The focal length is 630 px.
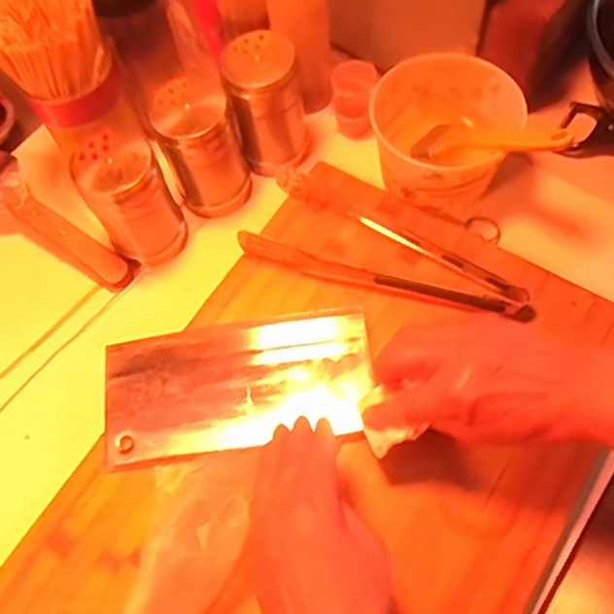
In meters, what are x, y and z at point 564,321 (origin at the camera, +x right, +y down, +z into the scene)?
(0.195, 0.011, 0.474)

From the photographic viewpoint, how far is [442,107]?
553 millimetres

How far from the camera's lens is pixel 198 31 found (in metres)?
0.559

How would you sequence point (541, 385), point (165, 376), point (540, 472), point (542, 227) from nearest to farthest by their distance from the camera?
point (541, 385)
point (540, 472)
point (165, 376)
point (542, 227)

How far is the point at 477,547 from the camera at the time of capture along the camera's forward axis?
41.2 cm

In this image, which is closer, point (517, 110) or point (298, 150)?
point (517, 110)

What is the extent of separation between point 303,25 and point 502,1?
166 mm

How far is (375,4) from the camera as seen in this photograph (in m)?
0.566

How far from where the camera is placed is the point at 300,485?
0.337 m

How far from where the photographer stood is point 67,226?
1.737 feet

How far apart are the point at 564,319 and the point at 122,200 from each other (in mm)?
346

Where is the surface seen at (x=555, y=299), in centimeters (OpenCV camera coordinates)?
(19.1, -0.6, 48.3)

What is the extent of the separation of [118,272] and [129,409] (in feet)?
0.404

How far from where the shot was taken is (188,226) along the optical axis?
562 millimetres

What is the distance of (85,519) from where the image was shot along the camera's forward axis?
43.7 cm

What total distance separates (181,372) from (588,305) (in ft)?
1.038

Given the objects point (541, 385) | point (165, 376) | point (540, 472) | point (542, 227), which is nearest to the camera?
point (541, 385)

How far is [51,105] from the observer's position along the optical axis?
18.96 inches

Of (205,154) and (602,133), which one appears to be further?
(602,133)

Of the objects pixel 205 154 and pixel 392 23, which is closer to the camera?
pixel 205 154

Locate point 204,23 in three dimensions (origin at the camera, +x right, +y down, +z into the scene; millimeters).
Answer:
(-90, -250, 553)

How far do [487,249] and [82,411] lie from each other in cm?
34.6

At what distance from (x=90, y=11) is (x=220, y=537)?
1.222 feet
